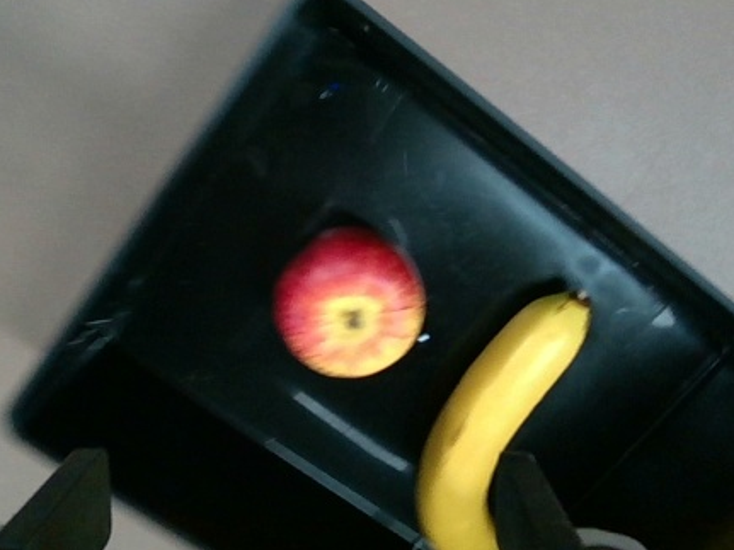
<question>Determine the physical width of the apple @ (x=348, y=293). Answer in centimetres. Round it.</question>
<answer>7 centimetres</answer>
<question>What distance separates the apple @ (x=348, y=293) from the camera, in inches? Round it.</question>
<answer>12 inches</answer>
